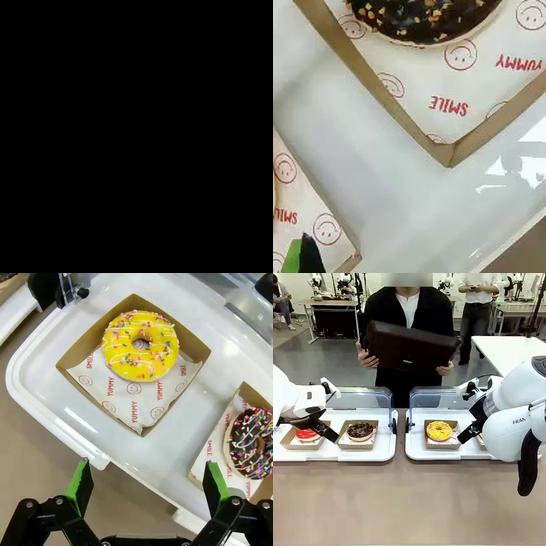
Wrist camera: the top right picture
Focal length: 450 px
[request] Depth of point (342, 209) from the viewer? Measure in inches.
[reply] Approximately 10.0 inches
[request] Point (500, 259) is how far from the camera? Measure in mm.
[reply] Approximately 244 millimeters
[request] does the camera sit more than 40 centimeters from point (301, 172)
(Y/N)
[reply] N
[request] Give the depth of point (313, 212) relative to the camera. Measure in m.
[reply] Approximately 0.254 meters
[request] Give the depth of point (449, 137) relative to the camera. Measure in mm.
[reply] Approximately 243 millimeters
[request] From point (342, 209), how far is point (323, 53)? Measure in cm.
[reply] Approximately 9.1 centimeters
